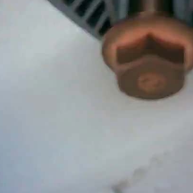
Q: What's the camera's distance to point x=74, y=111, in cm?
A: 12.7 cm.
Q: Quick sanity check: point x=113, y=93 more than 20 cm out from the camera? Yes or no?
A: No.
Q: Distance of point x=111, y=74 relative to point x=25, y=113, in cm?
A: 5.6 cm.
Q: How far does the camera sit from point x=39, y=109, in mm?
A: 126 mm.
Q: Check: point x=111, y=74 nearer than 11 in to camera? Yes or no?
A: Yes.
